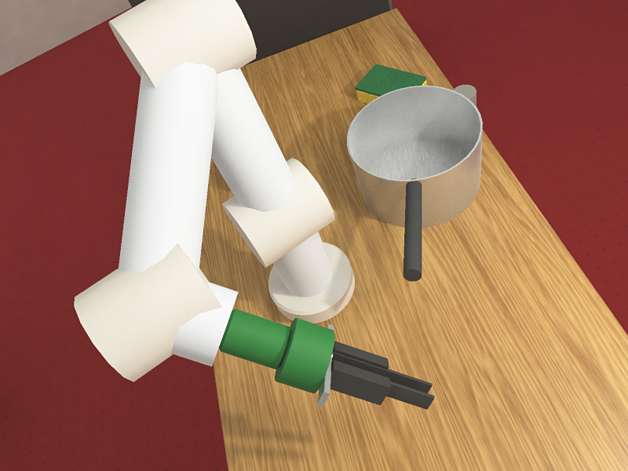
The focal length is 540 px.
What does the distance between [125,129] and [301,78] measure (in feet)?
6.197

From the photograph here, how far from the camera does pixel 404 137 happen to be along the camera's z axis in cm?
94.8

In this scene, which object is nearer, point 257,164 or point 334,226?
point 257,164

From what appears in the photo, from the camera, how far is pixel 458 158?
903 mm

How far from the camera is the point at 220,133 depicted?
564 millimetres

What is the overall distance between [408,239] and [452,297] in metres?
0.143

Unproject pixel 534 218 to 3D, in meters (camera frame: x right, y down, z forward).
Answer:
(0.326, -0.025, 0.805)

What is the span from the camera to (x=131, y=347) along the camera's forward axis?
18.48 inches

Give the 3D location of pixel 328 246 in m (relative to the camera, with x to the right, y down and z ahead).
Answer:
(0.022, 0.017, 0.823)

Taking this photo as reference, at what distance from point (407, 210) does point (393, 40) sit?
569mm

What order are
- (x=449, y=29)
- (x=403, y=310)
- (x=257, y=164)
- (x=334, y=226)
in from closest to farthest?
(x=257, y=164) < (x=403, y=310) < (x=334, y=226) < (x=449, y=29)

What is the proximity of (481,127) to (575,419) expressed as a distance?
15.84 inches

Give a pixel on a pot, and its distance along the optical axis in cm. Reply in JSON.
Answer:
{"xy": [417, 150], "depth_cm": 93.6}

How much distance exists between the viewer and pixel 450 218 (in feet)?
2.748

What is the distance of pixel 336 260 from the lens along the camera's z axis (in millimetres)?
806

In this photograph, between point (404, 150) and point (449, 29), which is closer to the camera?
point (404, 150)

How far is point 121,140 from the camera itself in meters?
2.722

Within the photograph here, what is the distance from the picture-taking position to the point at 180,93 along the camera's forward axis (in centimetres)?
49.6
